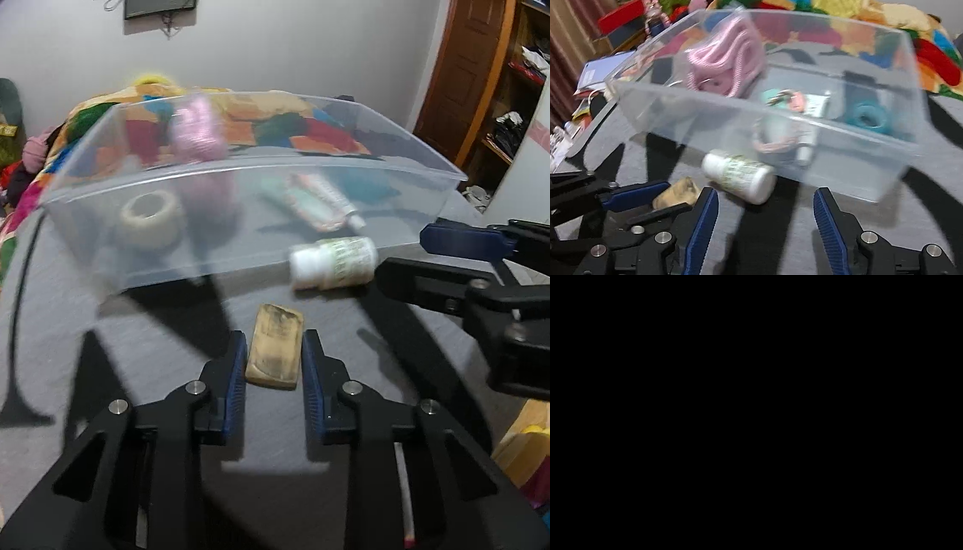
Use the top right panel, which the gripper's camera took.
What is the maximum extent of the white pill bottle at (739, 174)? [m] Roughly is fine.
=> It comes to about 0.06 m.
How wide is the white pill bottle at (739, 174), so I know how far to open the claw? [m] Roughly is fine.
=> I'd put it at 0.03 m.
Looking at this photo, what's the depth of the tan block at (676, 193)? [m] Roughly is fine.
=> The tan block at (676, 193) sits about 0.17 m away.
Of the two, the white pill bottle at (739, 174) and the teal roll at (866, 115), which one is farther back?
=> The more distant is the teal roll.
